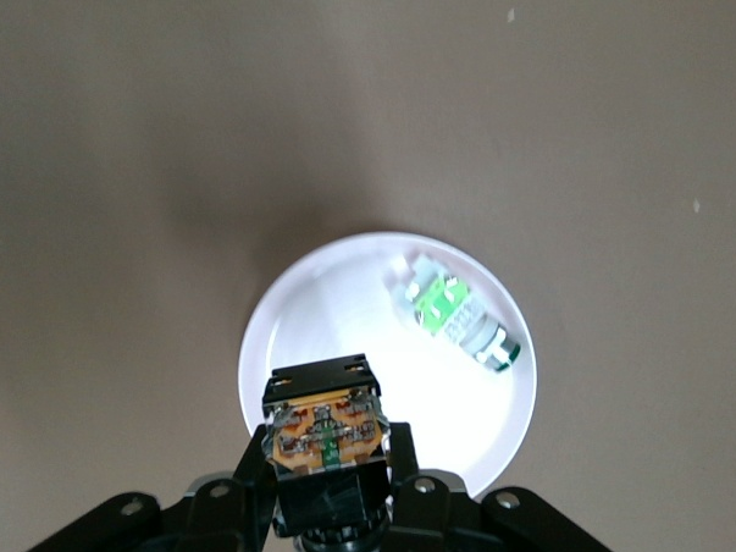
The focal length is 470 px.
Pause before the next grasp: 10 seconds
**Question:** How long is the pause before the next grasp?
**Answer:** The pause is 10 seconds.

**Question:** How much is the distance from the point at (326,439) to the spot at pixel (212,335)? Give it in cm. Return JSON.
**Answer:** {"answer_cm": 19.9}

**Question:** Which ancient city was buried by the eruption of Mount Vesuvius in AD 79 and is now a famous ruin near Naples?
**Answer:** Pompeii

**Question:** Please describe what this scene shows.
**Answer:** A round white plate sits on a plain brownish-grey surface, with a small part that is partly clear and partly green lying on it. At the bottom, black gripper fingers are around a block with a clear casing and orange parts inside. The plate is brightly lit, and there is a soft shadow on the surface beyond it.

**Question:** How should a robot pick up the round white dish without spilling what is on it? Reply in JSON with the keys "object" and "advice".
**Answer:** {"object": "white plate", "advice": "Grip it gently by the rim and keep it level so the item on it does not slide off."}

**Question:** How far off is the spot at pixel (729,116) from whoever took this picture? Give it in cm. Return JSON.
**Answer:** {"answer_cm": 29.3}

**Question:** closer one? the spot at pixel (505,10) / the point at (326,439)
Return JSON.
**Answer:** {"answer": "point at (326,439)"}

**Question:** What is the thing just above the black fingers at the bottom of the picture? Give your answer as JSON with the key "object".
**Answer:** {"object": "a block with a black top and a clear casing, showing orange and green parts inside"}

